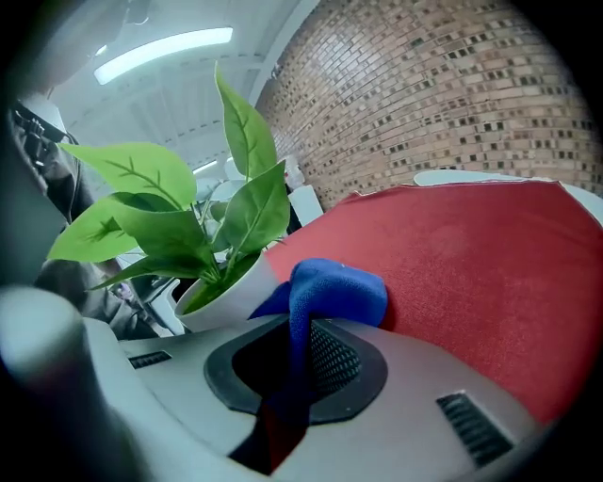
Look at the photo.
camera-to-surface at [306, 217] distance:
7.7ft
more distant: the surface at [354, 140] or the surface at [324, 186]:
the surface at [324, 186]
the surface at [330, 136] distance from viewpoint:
5.2ft
